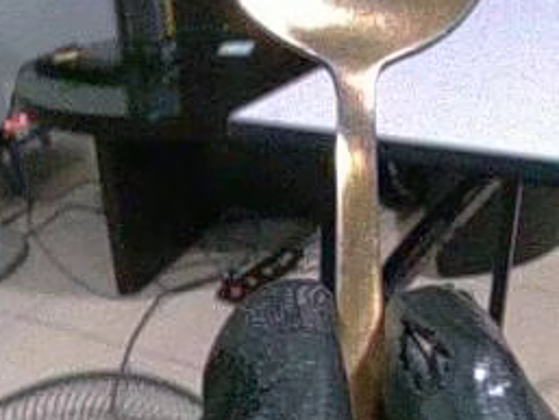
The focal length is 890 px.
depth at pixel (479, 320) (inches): 3
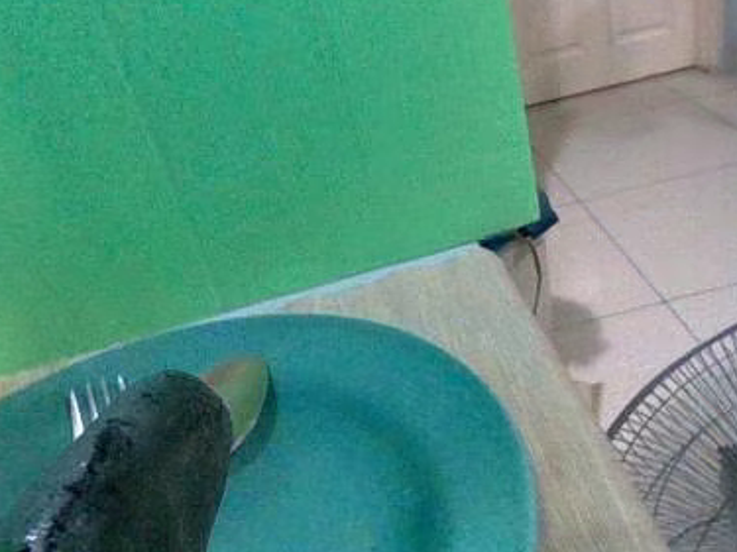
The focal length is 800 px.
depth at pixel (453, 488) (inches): 9
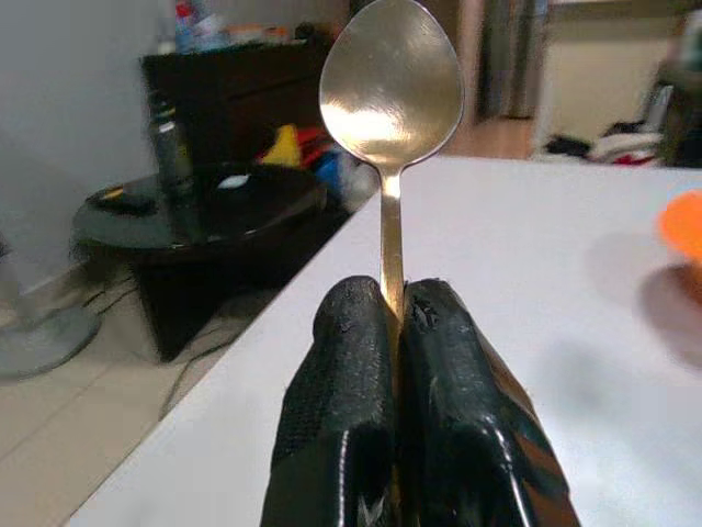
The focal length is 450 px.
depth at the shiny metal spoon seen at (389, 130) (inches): 5
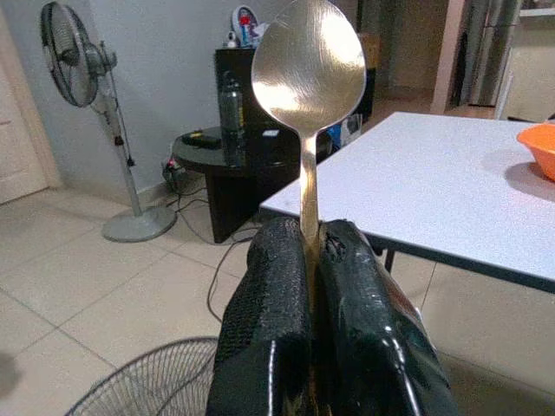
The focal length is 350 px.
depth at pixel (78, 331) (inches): 45
